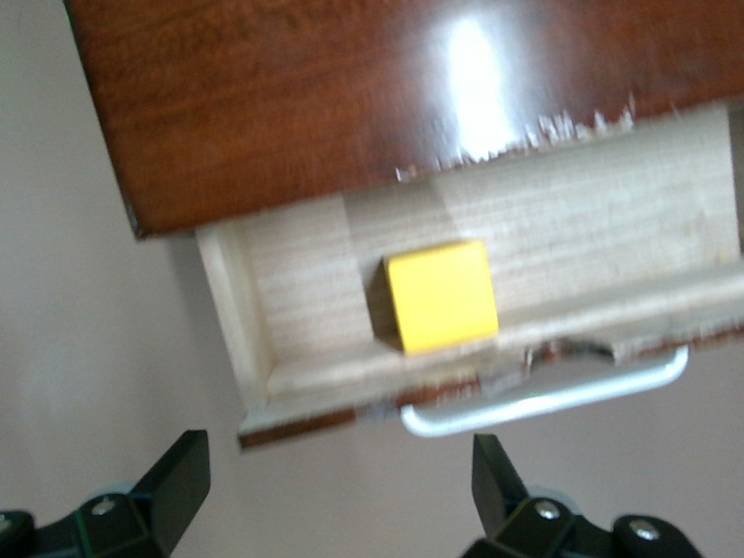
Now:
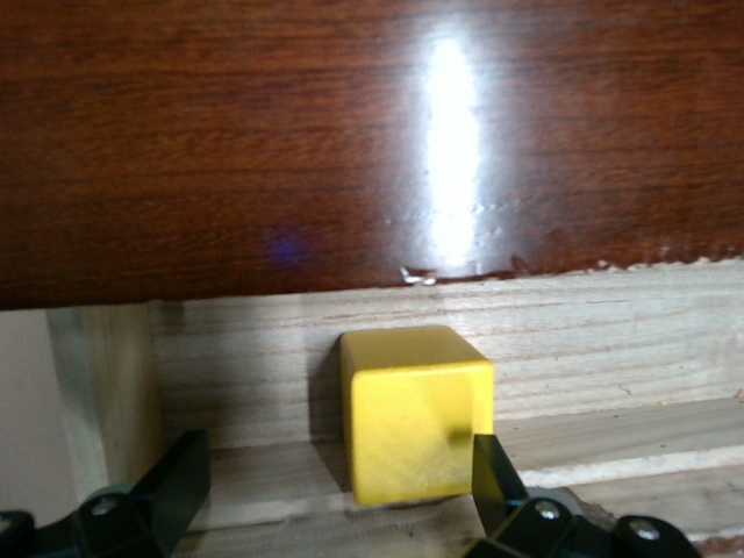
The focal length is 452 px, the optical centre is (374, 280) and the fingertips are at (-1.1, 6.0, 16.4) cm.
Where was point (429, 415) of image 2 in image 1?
[444, 286]
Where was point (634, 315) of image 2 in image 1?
[608, 206]
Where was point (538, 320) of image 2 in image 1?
[529, 222]
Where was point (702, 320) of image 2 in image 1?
[668, 200]
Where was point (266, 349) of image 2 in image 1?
[333, 273]
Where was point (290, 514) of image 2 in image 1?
[364, 372]
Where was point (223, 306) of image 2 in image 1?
[298, 246]
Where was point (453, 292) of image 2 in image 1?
[459, 211]
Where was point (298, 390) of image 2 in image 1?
[359, 301]
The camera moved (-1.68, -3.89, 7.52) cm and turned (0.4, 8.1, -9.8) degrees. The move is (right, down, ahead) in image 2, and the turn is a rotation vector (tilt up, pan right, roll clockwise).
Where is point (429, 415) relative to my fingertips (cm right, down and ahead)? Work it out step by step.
Match in image 1: (444, 286)
Lens distortion: small
Without the rotation = (444, 286) rotated by (-0.4, -8.1, 9.8) degrees = (378, 295)
Shift in y = 295 - 415 = -120 px
Pixels from centre = 295 - 280 = 15 px
Depth = (focal length × move down - pixels from centre × move ahead) / shift = (452 × (-3.89) - 15 × 7.52) / (-120) = (-1758.28 - 112.8) / (-120) = -1871.08 / (-120) = 15.6 cm
Right of the camera = (x - centre x) × depth / focal length = (429 - 374) × 15.6 / 452 = 1.9 cm
Down from the camera = (y - centre y) × depth / focal length = (415 - 280) × 15.6 / 452 = 4.7 cm
From the fingertips = (right, down, depth) - fingertips = (1.9, 4.7, 15.6) - (-1.1, 6.0, 16.4) = (3.0, -1.3, -0.8) cm
Between the fingers? maybe
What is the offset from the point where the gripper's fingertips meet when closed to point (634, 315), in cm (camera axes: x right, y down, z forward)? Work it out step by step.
Match in image 1: (608, 206)
Lens distortion: small
Without the rotation = (608, 206) rotated by (-0.4, -8.1, 9.8) degrees = (540, 247)
Shift in x = 540 - 634 = -94 px
Pixels from centre = 540 - 374 = 166 px
Depth = (focal length × move right - pixels from centre × move ahead) / shift = (452 × (-1.68) - 166 × 7.52) / (-94) = (-759.36 - 1248.32) / (-94) = -2007.68 / (-94) = 21.4 cm
Right of the camera = (x - centre x) × depth / focal length = (634 - 374) × 21.4 / 452 = 12.3 cm
Down from the camera = (y - centre y) × depth / focal length = (315 - 280) × 21.4 / 452 = 1.7 cm
From the fingertips = (right, down, depth) - fingertips = (12.3, 1.7, 21.4) - (-1.1, 6.0, 16.4) = (13.4, -4.3, 5.0) cm
Between the fingers? no
